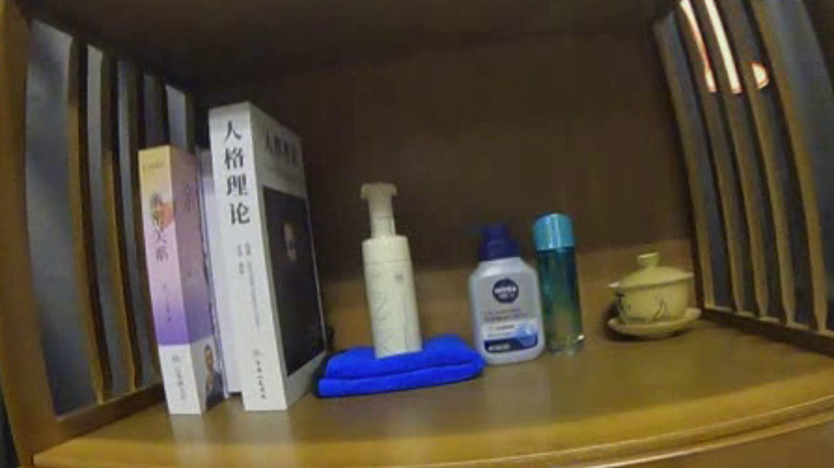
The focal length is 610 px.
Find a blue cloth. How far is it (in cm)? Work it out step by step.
Pixel: (359, 371)
Opposite edges: (319, 378), (476, 353)
Size in pixels = √((476 - 319)² + (378 - 353)²) = 159 px
Actual size ≈ 12.7 cm
Depth = focal length × actual size / size in pixels = 610 × 12.7 / 159 = 48.7 cm
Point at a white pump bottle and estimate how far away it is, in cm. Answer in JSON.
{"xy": [392, 302], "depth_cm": 53.7}
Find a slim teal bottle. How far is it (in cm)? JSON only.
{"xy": [558, 260], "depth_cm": 52.9}
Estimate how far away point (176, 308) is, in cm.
45.4
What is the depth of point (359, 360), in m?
0.49
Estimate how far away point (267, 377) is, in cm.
44.7
